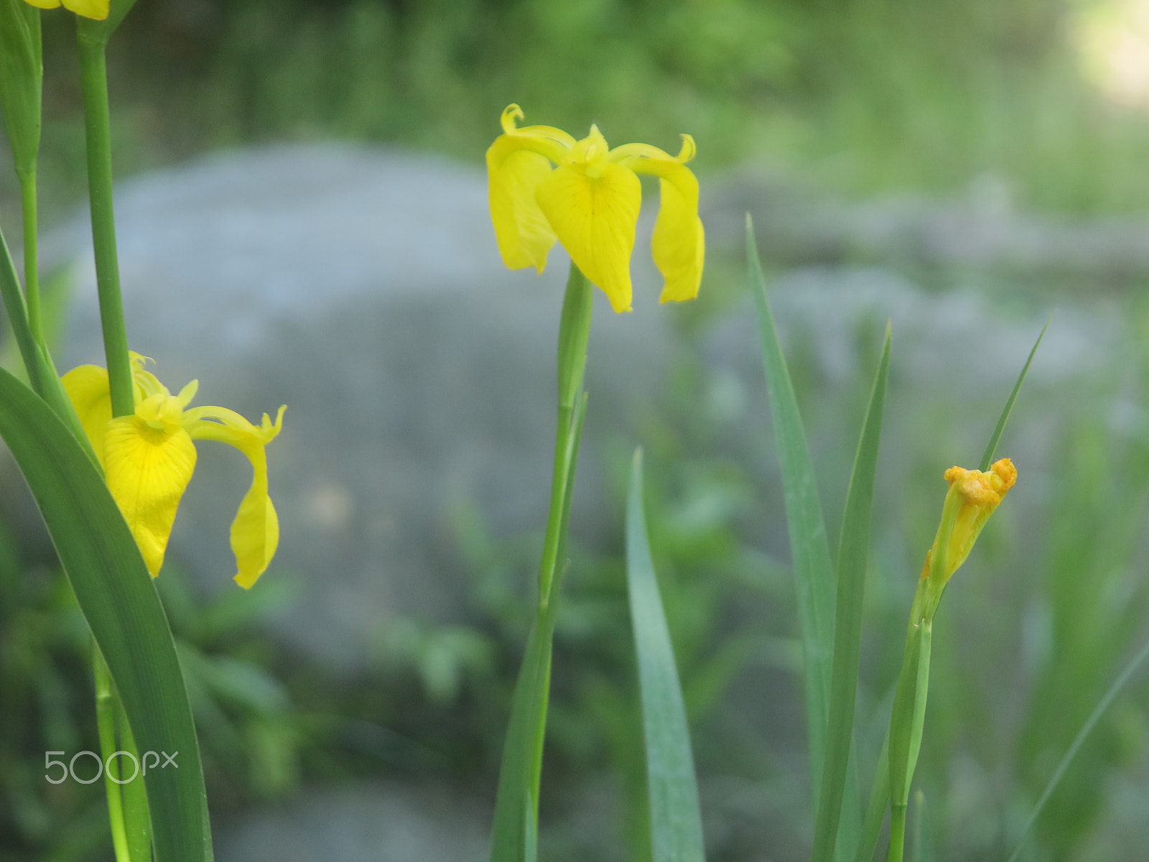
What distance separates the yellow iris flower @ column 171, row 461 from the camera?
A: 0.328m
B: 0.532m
B
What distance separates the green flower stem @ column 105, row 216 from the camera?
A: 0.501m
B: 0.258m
A
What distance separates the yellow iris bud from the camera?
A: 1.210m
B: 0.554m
B
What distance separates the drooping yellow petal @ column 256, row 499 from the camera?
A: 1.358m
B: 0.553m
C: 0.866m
B
